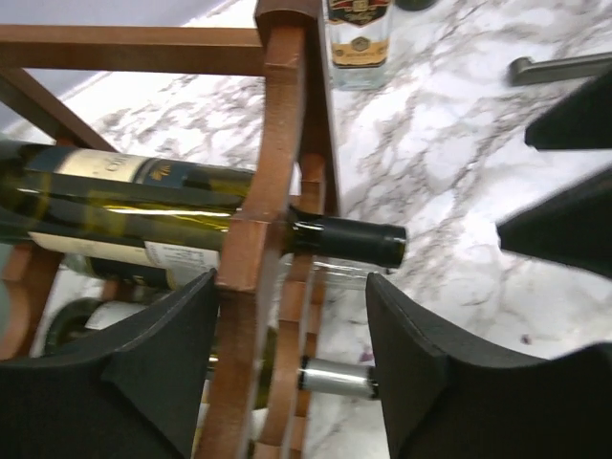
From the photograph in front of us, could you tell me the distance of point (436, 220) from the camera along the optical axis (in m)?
0.398

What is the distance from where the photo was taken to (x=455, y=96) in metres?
0.442

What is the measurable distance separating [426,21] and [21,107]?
1.505 ft

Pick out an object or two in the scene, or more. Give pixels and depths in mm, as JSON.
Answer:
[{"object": "rack", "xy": [277, 124], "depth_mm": 168}, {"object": "wine bottle", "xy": [191, 206], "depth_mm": 229}]

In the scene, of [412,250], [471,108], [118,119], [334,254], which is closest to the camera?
[334,254]

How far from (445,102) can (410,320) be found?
16.21 inches

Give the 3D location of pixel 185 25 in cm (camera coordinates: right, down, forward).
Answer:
(-17.7, -30.0, 53.4)

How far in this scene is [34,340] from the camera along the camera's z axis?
11.34 inches

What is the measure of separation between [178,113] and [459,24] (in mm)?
379

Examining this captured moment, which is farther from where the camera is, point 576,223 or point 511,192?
point 511,192

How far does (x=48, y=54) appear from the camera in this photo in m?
0.207

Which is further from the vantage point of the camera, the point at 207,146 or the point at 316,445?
the point at 207,146

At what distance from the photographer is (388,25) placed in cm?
37.3

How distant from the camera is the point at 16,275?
0.267 metres

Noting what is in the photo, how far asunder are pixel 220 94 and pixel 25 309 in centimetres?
32.9

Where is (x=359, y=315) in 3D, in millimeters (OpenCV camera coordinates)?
(50, 81, 376)

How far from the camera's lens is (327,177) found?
11.29 inches

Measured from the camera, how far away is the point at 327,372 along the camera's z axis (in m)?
0.321
